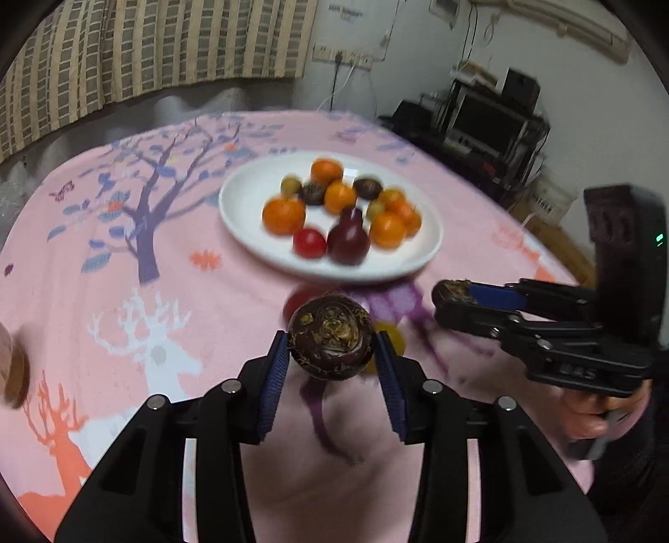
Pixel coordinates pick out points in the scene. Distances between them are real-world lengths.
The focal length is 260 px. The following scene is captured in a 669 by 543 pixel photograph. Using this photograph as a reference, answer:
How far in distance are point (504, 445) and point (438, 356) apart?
16.1cm

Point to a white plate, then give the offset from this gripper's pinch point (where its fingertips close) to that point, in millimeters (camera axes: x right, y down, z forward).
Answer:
[251, 196], offset (-95, -129, 159)

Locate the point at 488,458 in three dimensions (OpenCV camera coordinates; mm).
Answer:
(46, 54, 50)

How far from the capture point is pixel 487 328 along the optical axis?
119mm

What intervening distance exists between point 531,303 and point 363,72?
1358 mm

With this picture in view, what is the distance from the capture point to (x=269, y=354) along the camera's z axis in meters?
0.097

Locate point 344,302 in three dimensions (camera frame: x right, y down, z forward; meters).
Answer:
(0.007, 0.013, 0.121)

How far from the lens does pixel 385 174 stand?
0.356m

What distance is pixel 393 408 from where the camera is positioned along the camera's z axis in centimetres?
7.8

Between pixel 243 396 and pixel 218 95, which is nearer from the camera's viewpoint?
pixel 243 396

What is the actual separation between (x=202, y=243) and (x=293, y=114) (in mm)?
545

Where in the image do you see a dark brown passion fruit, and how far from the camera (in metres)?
(331, 337), 0.106 metres

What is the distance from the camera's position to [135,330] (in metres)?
0.161

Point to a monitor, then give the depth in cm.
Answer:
(485, 121), 108.2 cm

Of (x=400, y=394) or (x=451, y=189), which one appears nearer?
(x=400, y=394)

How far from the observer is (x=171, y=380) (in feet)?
0.476

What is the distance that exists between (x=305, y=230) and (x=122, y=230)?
22.5 centimetres

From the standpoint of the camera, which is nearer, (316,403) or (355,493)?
(355,493)

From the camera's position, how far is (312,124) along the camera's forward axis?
569mm

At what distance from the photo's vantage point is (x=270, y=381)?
8.5 cm
